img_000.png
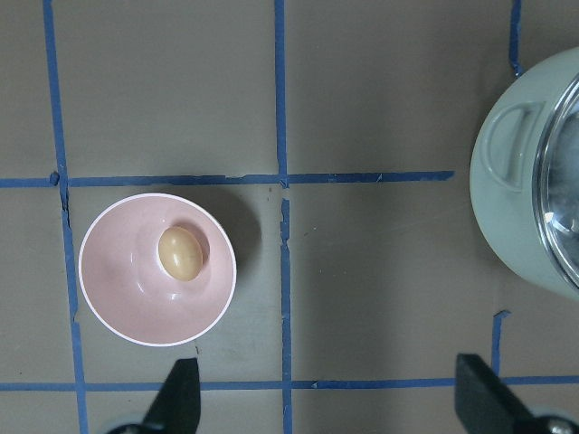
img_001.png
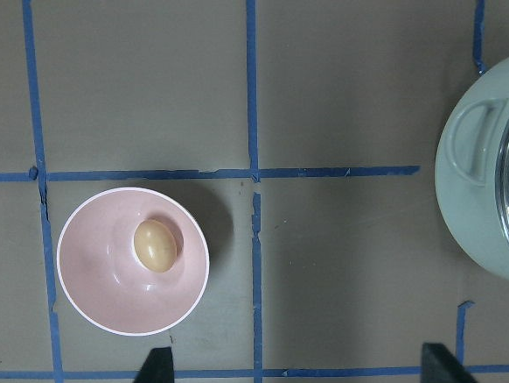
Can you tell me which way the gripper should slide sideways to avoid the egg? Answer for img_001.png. Right.
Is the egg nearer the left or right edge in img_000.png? Left.
